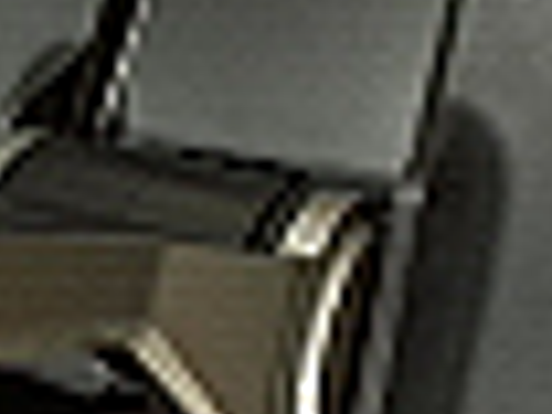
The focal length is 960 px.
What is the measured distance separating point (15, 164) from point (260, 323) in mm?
146

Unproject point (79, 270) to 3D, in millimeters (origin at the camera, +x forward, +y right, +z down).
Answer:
(248, -51, 16)

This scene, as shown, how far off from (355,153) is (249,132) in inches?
2.34

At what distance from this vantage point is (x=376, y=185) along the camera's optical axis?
0.460 m

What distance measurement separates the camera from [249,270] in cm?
31.9

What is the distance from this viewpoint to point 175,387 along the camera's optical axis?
0.305m

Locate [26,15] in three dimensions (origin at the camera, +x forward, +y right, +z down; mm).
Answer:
(522, -139, -107)

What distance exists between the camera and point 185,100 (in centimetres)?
51.3

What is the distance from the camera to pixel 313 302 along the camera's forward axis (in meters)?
0.350

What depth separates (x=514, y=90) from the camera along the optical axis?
422mm

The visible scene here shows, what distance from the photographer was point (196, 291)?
299mm

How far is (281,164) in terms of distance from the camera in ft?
1.587

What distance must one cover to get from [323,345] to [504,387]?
9.4cm

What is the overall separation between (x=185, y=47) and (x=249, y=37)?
0.038 m

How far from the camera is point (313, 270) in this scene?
0.353 meters

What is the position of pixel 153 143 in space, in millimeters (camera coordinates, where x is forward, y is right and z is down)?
(512, -66, -35)
